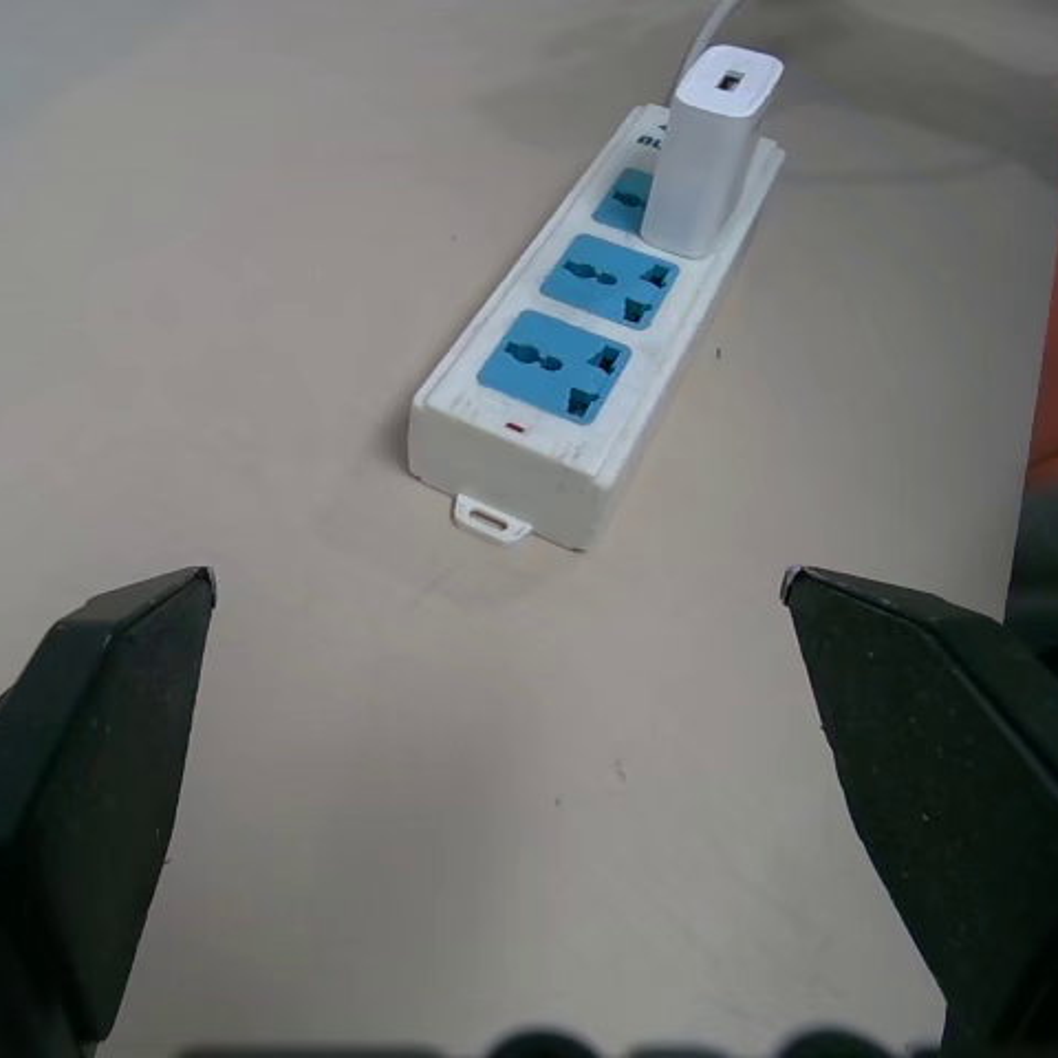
Query: 10 millimetres wide hole, the white charger seen at (x=726, y=89) pass or not
Options: No | Yes
Result: No
